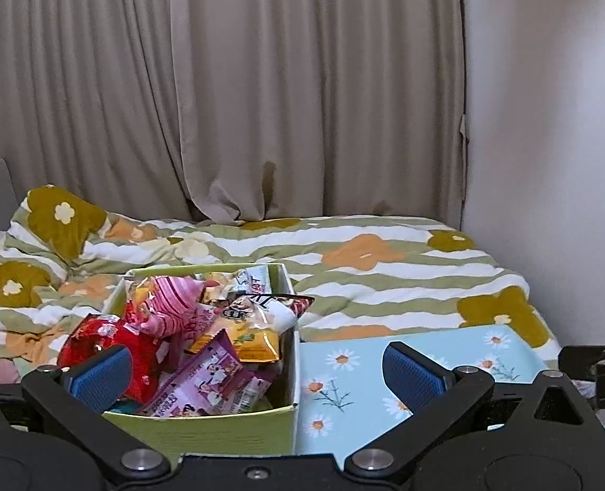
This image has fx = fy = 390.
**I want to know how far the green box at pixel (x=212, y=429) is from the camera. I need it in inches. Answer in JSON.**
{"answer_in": 12.6}

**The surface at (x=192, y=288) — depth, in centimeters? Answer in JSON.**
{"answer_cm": 40.4}

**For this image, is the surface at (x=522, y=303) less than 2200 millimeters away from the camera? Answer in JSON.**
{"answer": true}

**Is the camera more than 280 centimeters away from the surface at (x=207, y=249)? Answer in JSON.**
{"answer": false}

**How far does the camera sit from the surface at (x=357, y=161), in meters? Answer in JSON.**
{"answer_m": 1.657}

